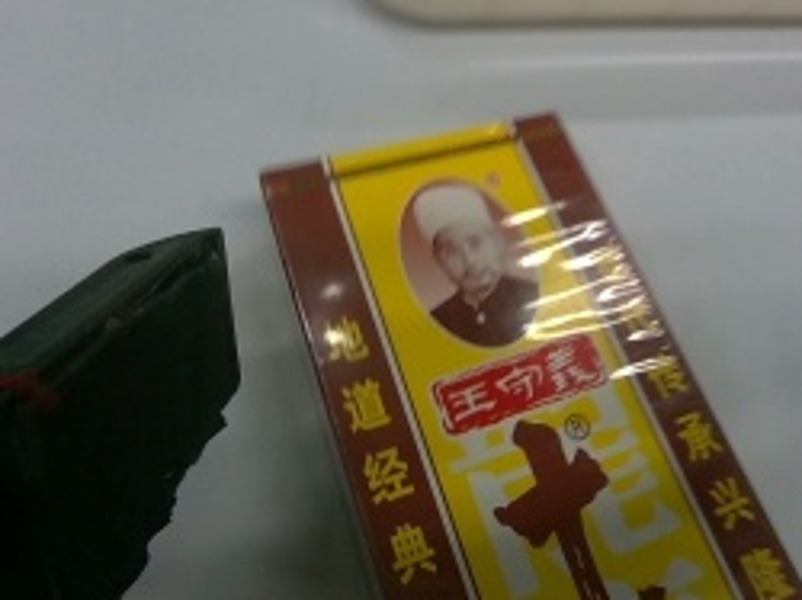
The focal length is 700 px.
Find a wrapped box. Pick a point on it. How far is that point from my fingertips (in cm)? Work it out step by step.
Where the fingertips would meet: at (563, 281), depth: about 11.4 cm
Wrapped box: at (530, 396), depth: about 10.9 cm
Forward = object depth - fingertip depth = 10.9 - 11.4 = -0.5 cm
Right of the fingertips: about -0.5 cm
Down from the fingertips: about 1.8 cm
Distance = sqrt(forward^2 + right^2 + down^2) = sqrt((-0.5)^2 + (-0.5)^2 + 1.8^2) = 1.9 cm
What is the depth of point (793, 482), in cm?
13.6
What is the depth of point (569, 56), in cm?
18.4
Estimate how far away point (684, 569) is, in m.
0.100
